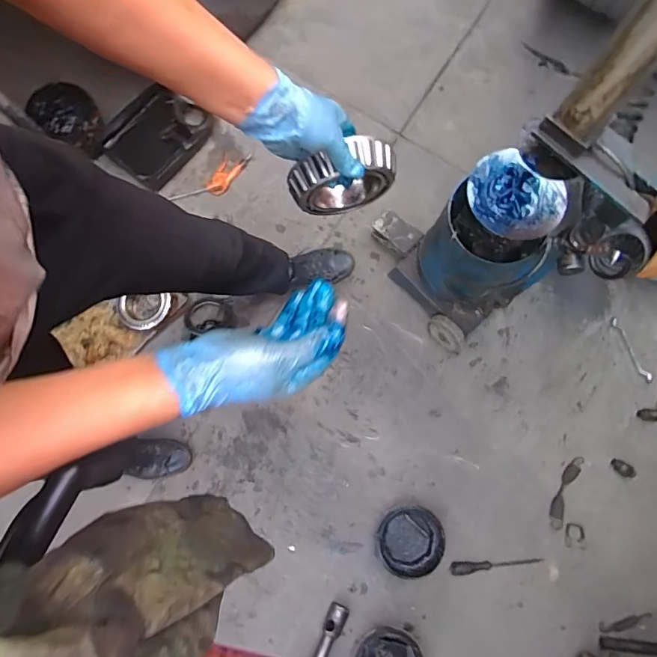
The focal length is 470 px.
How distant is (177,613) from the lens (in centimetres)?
43.6

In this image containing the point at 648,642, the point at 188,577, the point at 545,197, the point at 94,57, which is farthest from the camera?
the point at 94,57

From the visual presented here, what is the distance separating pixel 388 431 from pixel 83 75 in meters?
1.262

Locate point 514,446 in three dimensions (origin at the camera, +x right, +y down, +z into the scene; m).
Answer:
(0.484, 0.306, 1.212)

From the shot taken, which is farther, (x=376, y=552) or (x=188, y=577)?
(x=376, y=552)

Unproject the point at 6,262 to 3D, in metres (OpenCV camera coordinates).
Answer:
(-0.187, -0.038, 0.270)

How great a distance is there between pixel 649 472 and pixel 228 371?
1.250 meters

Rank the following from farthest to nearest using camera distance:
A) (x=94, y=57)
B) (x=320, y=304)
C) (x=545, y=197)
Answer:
(x=94, y=57) > (x=545, y=197) > (x=320, y=304)

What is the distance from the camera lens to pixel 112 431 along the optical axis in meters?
0.332

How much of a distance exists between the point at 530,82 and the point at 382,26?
0.496 meters

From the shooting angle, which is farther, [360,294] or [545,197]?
[360,294]

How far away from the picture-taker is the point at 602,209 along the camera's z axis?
2.442 feet

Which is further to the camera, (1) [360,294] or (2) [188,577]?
(1) [360,294]

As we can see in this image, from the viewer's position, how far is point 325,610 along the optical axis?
1151 millimetres

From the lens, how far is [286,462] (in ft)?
3.875

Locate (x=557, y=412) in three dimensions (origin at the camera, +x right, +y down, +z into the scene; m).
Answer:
(0.612, 0.225, 1.243)

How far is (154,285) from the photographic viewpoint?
72.7 centimetres

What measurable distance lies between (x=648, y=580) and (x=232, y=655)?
1.083 meters

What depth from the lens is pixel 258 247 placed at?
1035 millimetres

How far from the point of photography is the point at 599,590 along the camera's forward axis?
112.0 cm

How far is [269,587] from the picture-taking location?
3.675 ft

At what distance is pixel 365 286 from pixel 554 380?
1.882ft

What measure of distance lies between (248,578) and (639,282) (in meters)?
1.311
